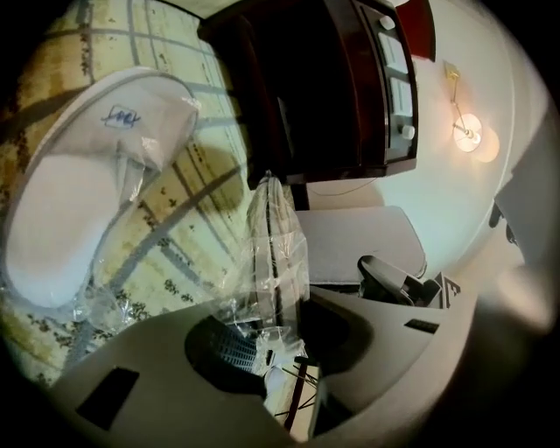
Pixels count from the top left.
Q: How far does the spot at pixel <172, 301> lie from the point of view of this shot, in metres? Digits only.
A: 0.148
Q: How far does the spot at pixel <378, 227> lie from the point of view of this shot, in metres? Digits only.
A: 0.549
Q: How far does the spot at pixel <242, 115> lie from the point of view of this shot, in metres? Digits only.
A: 0.341
Q: How far does the spot at pixel <357, 190> lie from the point of view of this shot, in metres? Digits only.
A: 0.807
Q: How far does the spot at pixel <353, 290> lie from the point of view of this shot, in metres? Digits only.
A: 0.393
Q: How far does the spot at pixel <183, 254> lie from the point of view of this shot, in metres? Digits only.
A: 0.180
Q: From the camera, how far is the spot at pixel <351, 185>, in metres? Digits only.
A: 0.802
Q: Estimate the real-world distance between the spot at pixel <357, 190> and the spot at pixel <183, 254>. Answer in metres. Digits only.
A: 0.976
